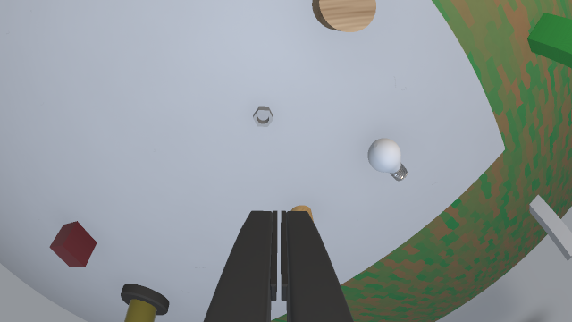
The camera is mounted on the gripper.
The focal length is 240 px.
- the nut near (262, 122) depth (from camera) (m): 0.175
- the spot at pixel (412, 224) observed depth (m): 0.263
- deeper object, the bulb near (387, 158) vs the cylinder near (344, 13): bulb
